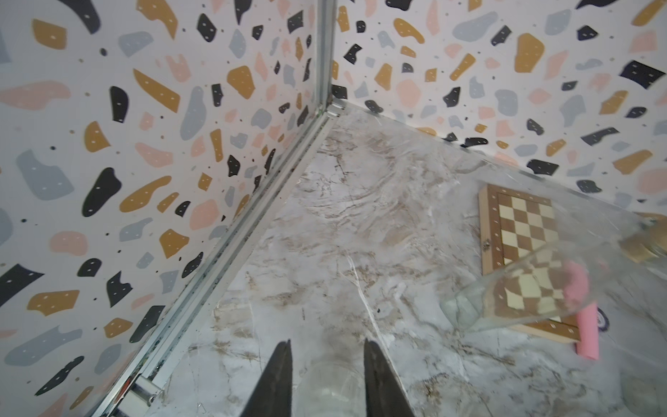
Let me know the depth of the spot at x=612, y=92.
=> about 0.415 m
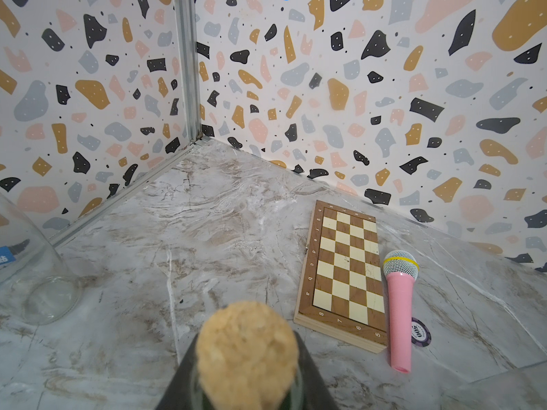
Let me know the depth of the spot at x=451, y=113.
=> about 0.452 m
